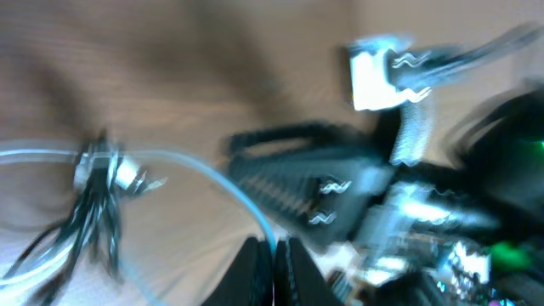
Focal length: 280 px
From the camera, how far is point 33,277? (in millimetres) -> 226 mm.
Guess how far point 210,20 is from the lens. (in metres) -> Around 0.380 m.
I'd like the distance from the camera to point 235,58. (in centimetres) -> Close to 41.3 cm.
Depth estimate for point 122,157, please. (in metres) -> Estimated at 0.283 m.
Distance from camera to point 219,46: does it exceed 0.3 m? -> yep
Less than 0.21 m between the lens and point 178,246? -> nope
